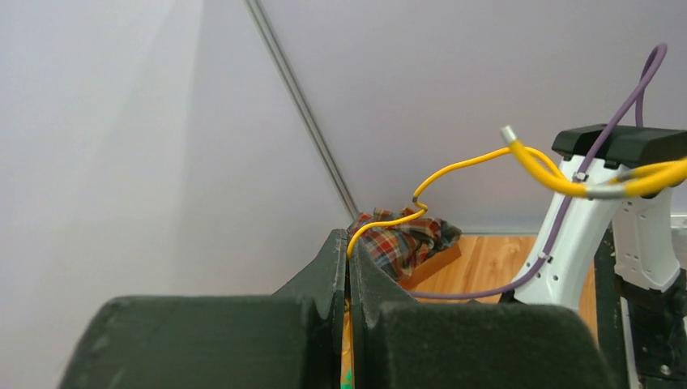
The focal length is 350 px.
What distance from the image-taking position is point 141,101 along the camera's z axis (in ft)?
2.24

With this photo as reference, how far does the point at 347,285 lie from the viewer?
0.09 meters

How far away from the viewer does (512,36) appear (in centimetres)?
70.8

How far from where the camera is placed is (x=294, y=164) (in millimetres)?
1019

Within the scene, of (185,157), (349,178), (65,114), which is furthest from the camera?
(349,178)

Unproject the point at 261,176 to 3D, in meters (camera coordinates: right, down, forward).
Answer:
(-0.231, -0.057, 0.915)

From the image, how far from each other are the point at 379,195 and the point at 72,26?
2.751 ft

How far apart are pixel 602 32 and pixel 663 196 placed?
385mm

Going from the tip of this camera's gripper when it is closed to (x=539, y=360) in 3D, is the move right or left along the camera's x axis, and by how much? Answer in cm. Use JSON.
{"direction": "right", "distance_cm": 1.8}

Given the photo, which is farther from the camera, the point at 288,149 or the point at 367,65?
the point at 288,149

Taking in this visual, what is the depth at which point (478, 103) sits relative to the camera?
82.0cm

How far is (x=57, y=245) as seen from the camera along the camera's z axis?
56.4cm

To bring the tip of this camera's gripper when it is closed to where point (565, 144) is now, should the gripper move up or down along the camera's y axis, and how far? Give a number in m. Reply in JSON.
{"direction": "up", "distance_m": 0.080}

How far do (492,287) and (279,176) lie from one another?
0.61 metres

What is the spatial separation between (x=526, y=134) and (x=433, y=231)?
315 millimetres

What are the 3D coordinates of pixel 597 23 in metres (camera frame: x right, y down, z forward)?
(0.457, -0.321, 0.637)

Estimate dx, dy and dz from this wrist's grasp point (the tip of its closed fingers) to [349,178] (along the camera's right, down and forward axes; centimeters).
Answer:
(0.0, -8.2, 99.7)

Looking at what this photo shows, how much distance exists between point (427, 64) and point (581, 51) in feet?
1.01

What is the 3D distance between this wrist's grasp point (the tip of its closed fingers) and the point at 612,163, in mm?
347

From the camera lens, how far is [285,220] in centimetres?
97.9

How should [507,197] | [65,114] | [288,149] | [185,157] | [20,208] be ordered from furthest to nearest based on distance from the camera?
1. [288,149]
2. [507,197]
3. [185,157]
4. [65,114]
5. [20,208]

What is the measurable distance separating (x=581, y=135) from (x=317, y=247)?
0.81 metres

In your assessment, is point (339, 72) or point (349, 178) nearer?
point (339, 72)

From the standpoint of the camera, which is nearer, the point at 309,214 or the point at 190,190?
the point at 190,190

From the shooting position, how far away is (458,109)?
85.0cm

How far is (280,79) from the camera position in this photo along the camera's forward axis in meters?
0.99

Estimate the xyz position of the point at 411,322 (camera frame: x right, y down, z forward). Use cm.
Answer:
(0.6, 1.2, 3.3)
